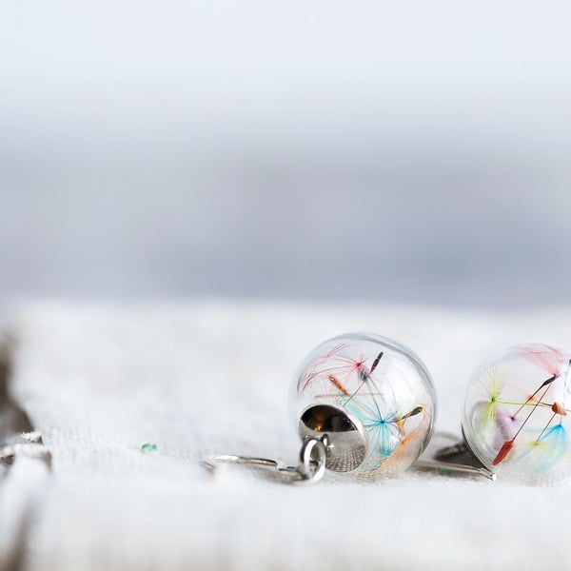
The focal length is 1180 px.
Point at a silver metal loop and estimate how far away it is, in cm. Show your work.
Location: (277, 468)
Edge pixels: (203, 462), (324, 463)
Apparent span = sqrt((324 - 203)^2 + (463 - 462)^2) = 121 px
Real span ≈ 1.4 cm
Distance from the camera = focal length * real span / apparent span = 1180 * 1.4 / 121 = 13.7 cm
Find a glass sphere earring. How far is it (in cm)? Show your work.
Location: (356, 409)
Edge pixels: (209, 466), (426, 369)
Apparent span = sqrt((426 - 209)^2 + (466 - 369)^2) = 238 px
Real span ≈ 2.7 cm
Distance from the camera = focal length * real span / apparent span = 1180 * 2.7 / 238 = 13.4 cm
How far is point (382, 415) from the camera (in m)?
0.133
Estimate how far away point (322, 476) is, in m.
0.132
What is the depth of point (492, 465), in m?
0.138
